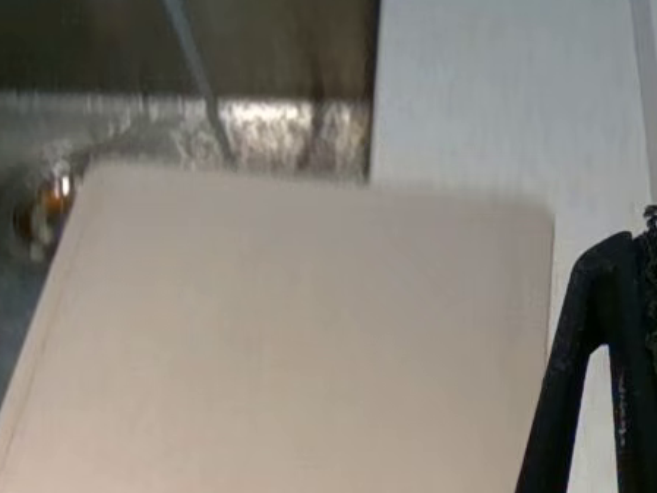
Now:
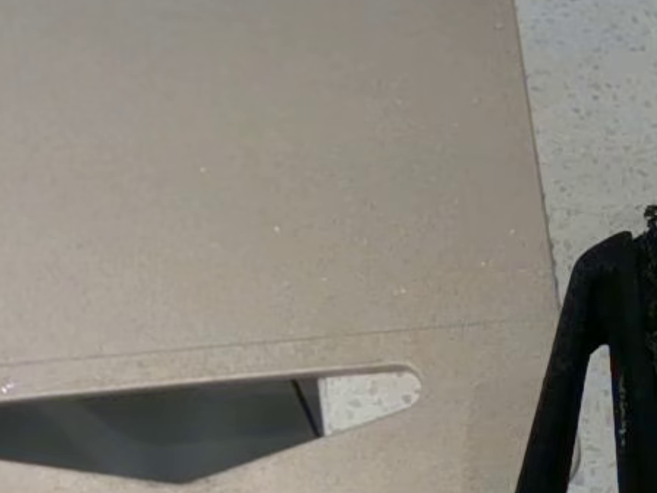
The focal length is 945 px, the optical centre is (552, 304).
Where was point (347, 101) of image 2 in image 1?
out of view
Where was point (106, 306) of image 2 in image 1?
out of view
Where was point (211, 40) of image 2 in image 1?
out of view
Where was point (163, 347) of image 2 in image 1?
out of view
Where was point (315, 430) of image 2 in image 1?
out of view
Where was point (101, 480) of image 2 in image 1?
out of view
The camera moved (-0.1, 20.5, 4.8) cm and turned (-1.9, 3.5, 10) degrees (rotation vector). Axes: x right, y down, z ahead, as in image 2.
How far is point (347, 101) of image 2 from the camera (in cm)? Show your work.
In image 1: out of view, so can't triangulate
Depth ≈ 35.8 cm
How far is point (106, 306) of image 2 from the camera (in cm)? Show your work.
In image 1: out of view, so can't triangulate
Depth ≈ 31.4 cm
